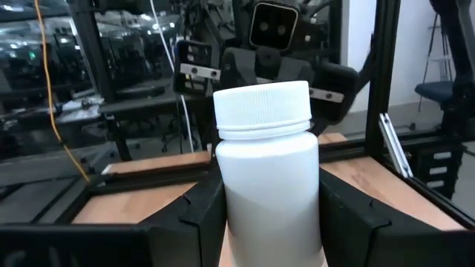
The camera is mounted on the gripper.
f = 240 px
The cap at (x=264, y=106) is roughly 14 millimetres across.
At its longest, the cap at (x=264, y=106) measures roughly 34 millimetres.
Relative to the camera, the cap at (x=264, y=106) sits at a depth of 78 millimetres.
